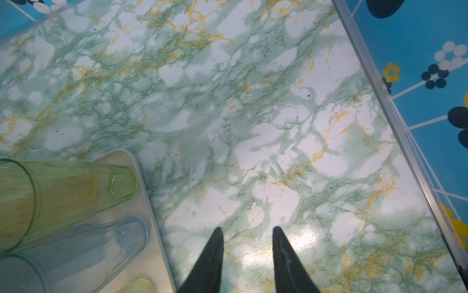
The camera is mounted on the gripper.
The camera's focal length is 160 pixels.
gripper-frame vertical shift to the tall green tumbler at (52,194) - 1.1 inches down
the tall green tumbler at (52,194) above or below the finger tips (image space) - above
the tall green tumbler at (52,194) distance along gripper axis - 2.4 inches
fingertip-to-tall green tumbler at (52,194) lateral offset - 7.5 inches to the left
